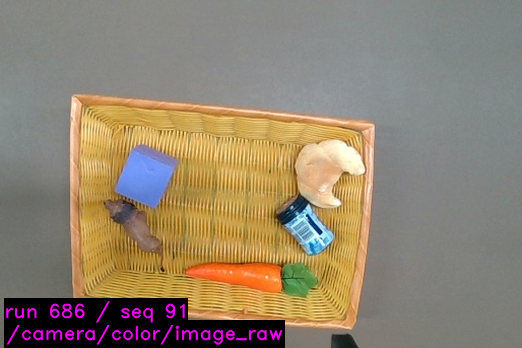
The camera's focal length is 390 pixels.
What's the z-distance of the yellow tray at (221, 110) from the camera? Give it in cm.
50.0
